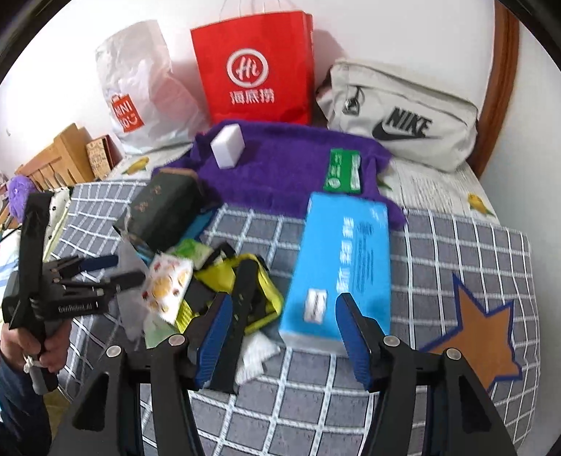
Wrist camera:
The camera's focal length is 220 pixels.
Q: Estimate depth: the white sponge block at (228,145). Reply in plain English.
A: Seen from the camera, the white sponge block at (228,145) lies at a depth of 35 cm.
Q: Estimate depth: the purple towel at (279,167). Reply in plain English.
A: Seen from the camera, the purple towel at (279,167) lies at a depth of 37 cm.
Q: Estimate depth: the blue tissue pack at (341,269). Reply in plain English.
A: Seen from the camera, the blue tissue pack at (341,269) lies at a depth of 18 cm.
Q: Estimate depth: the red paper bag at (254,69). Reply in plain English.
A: Seen from the camera, the red paper bag at (254,69) lies at a depth of 36 cm.
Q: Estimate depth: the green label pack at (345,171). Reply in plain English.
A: Seen from the camera, the green label pack at (345,171) lies at a depth of 35 cm.
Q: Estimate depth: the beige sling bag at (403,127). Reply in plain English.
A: Seen from the camera, the beige sling bag at (403,127) lies at a depth of 34 cm.
